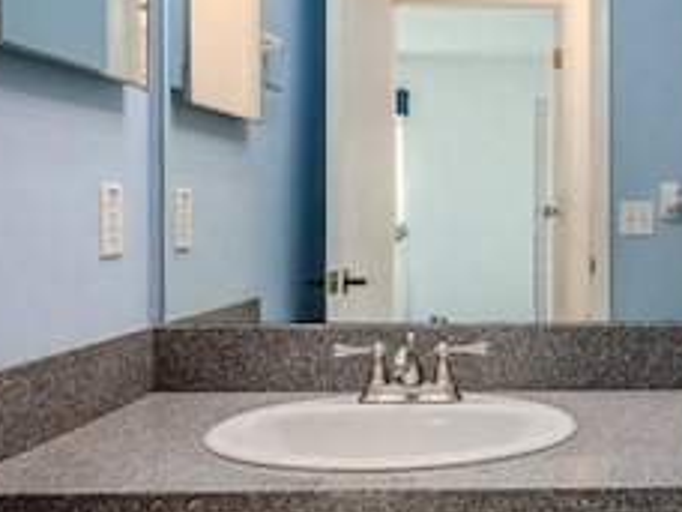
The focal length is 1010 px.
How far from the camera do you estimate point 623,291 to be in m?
1.69

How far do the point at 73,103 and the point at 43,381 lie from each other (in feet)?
1.28

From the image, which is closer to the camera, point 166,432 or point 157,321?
point 166,432

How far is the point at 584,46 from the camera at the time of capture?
5.56ft

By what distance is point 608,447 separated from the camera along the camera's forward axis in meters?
1.32

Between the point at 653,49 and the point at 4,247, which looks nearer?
the point at 4,247

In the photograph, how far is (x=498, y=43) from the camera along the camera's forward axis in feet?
5.61

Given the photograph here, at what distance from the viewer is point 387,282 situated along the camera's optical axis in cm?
176

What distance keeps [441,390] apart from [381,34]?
24.4 inches

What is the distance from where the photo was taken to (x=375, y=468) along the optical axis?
3.96 ft

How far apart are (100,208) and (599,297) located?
83cm

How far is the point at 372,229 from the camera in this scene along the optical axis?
1.77 m

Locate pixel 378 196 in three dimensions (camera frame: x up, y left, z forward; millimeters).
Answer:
(107, -69, 1768)

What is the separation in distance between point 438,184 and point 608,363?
0.42 m

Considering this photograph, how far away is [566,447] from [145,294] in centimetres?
78

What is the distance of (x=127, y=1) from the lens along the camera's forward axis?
1.57 meters

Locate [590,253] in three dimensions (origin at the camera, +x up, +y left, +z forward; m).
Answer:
(0.01, -0.43, 1.70)

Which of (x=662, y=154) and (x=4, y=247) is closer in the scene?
(x=4, y=247)

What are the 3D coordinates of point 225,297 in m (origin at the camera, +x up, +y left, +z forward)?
(-0.07, 0.19, 1.78)

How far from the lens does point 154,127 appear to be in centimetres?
174

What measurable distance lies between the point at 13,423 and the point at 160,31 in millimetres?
717
